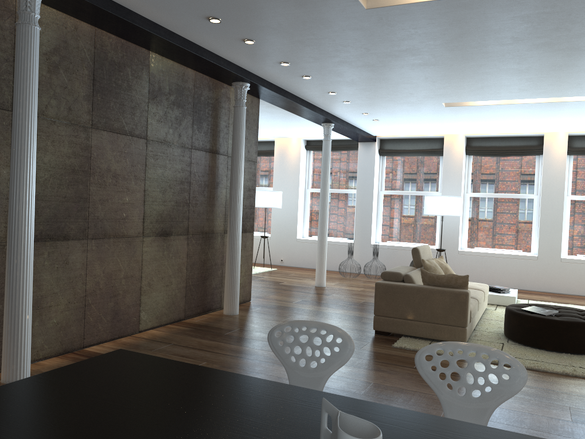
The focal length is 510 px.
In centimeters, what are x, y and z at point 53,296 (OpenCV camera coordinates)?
(-203, 65, 430)

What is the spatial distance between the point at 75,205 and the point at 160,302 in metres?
1.56

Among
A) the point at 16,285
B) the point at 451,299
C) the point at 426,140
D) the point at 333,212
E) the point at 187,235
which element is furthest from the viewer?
the point at 333,212

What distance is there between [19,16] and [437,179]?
8.80 metres

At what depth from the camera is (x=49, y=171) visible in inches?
166

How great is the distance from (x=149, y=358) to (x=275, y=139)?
10.4m

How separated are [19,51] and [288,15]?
6.91 ft

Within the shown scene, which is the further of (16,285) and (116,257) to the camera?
(116,257)

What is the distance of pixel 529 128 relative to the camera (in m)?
9.11

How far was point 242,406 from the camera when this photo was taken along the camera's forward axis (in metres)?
1.60

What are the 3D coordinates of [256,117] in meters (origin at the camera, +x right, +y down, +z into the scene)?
(-0.51, -1.45, 7.22)

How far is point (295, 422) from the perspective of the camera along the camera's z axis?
4.91 ft

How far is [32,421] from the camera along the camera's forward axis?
1.42 meters

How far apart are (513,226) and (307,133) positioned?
15.2ft

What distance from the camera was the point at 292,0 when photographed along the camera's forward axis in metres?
4.00

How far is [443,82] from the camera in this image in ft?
20.6

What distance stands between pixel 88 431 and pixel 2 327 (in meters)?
3.04

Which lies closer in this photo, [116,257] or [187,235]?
[116,257]

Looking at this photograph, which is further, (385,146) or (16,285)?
(385,146)

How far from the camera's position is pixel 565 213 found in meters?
9.76

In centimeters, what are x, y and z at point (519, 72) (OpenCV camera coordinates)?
(253, -164, 566)

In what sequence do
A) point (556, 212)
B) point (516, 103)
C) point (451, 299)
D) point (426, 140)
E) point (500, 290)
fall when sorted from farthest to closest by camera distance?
point (426, 140) > point (556, 212) > point (500, 290) > point (516, 103) > point (451, 299)

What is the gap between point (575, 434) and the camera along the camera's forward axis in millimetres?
3253
